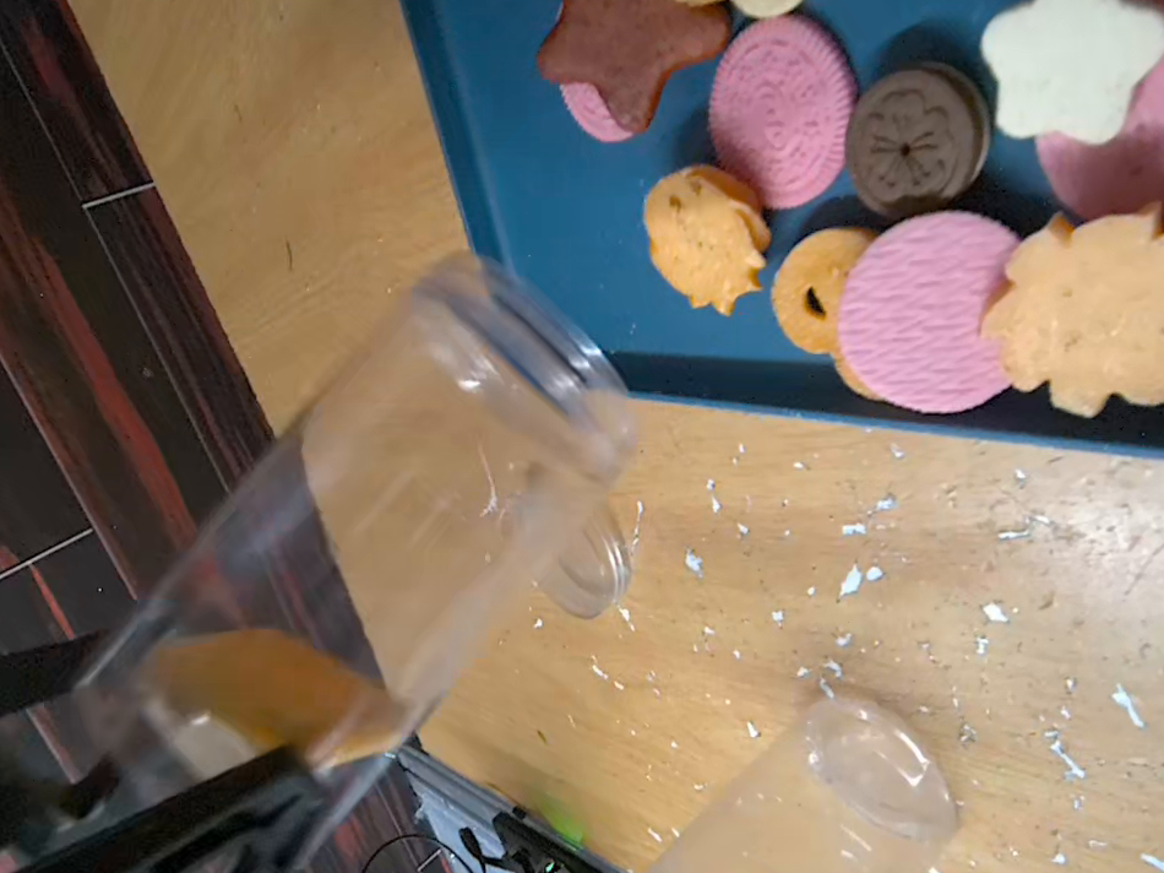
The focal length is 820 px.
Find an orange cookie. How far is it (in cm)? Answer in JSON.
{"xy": [706, 231], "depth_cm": 23.2}
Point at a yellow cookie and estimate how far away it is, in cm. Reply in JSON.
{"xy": [812, 272], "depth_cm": 22.2}
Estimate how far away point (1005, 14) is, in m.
0.157
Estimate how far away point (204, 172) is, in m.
0.550
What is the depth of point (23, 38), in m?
0.665
